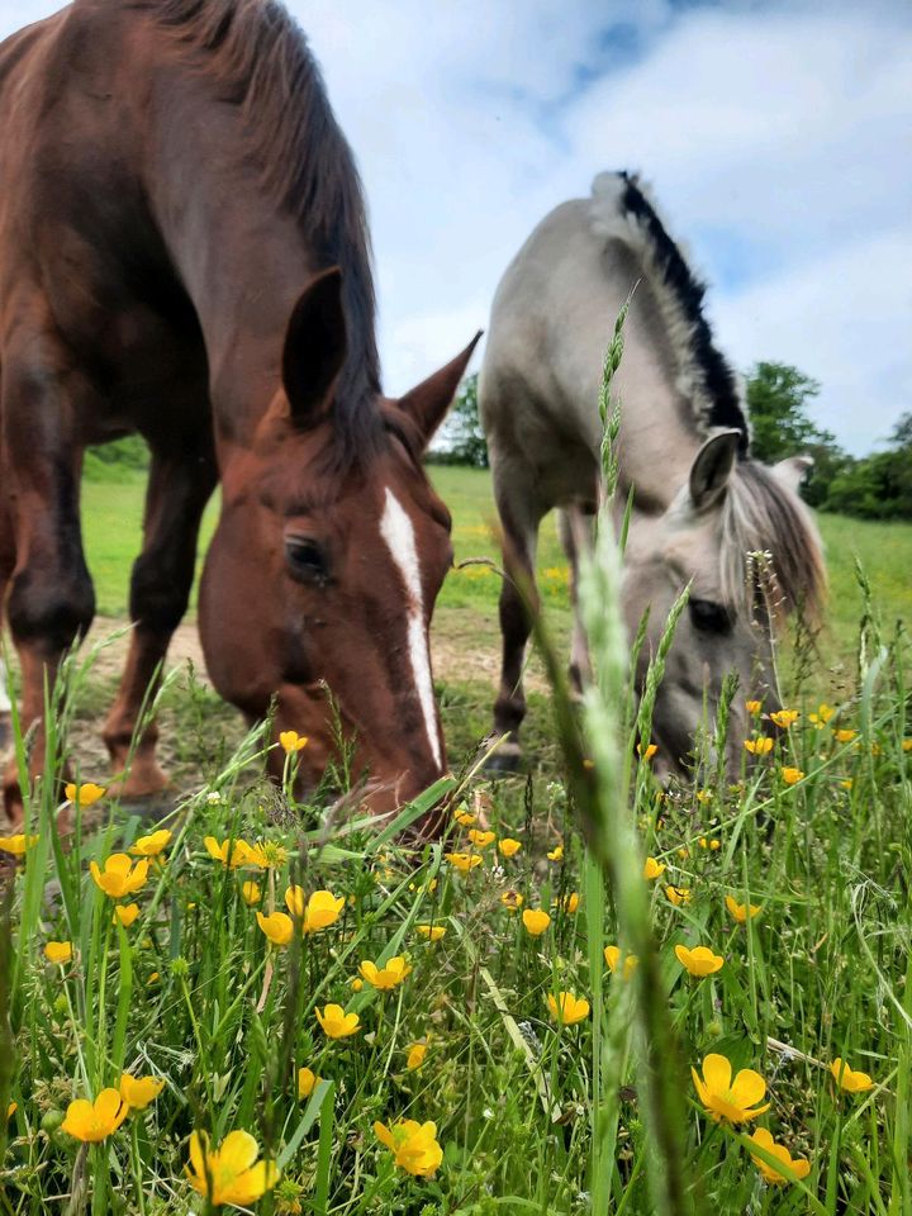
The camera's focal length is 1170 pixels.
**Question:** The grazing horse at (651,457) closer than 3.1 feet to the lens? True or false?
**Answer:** false

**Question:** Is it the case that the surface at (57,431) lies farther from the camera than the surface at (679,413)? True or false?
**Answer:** false

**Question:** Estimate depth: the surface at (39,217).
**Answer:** ~6.4 feet

